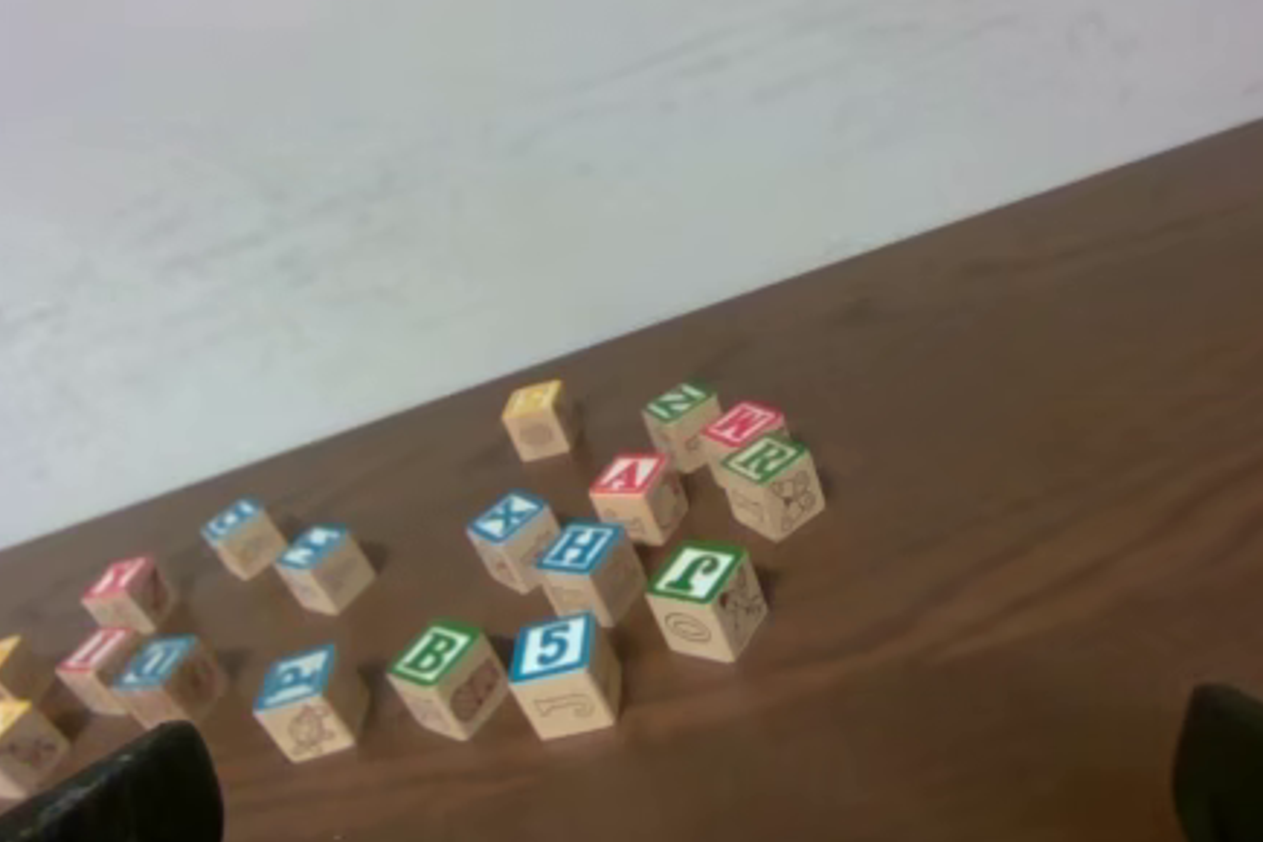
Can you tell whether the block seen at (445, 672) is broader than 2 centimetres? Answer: yes
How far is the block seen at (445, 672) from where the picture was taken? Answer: 34 centimetres
